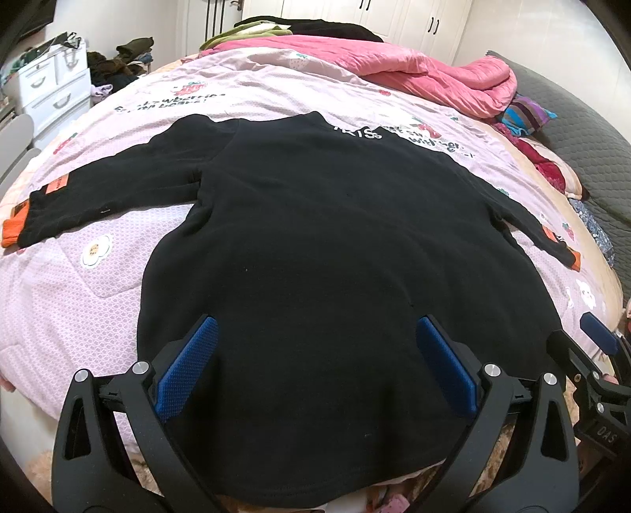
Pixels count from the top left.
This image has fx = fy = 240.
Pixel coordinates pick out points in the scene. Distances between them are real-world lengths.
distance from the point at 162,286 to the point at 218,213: 80 millimeters
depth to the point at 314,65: 577 millimeters
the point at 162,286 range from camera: 128 millimeters
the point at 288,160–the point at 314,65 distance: 560 millimeters
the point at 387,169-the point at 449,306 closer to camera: The point at 449,306
